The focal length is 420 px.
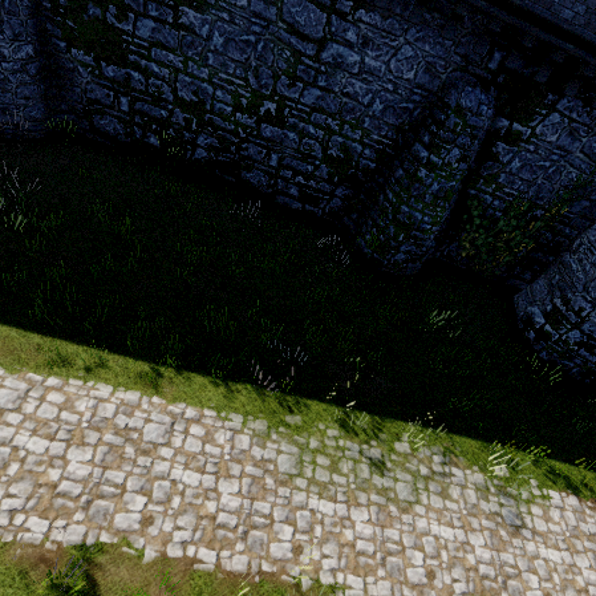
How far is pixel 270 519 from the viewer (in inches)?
306

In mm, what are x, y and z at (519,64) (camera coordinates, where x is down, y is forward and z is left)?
(-6478, 12500, -6214)

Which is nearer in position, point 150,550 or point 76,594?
point 76,594

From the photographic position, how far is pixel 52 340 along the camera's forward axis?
9062mm

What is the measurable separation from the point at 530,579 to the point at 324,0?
1481 cm

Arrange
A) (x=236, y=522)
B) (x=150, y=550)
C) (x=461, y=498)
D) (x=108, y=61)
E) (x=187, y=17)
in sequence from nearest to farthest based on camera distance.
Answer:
(x=150, y=550)
(x=236, y=522)
(x=461, y=498)
(x=187, y=17)
(x=108, y=61)

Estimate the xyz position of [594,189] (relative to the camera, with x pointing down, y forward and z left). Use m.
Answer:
(-3.60, 14.71, -10.00)

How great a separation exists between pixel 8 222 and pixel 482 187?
47.2 feet

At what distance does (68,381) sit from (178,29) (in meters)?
10.2

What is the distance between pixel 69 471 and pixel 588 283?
15.3 m

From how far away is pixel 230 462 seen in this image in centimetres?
830

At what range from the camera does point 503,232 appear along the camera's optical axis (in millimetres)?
15870

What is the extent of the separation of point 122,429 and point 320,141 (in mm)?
10739

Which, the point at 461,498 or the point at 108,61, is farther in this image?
the point at 108,61

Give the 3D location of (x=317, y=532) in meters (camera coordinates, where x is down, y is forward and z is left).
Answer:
(4.57, 7.88, -0.39)

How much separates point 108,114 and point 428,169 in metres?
10.4

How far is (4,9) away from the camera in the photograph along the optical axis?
38.5 ft

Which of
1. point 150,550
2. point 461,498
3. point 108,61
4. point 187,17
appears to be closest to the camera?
point 150,550

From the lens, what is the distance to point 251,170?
15.2 metres

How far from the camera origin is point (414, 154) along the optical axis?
13.6 meters

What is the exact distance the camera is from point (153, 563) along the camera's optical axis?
6.66m

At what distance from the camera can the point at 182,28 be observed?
12585 mm
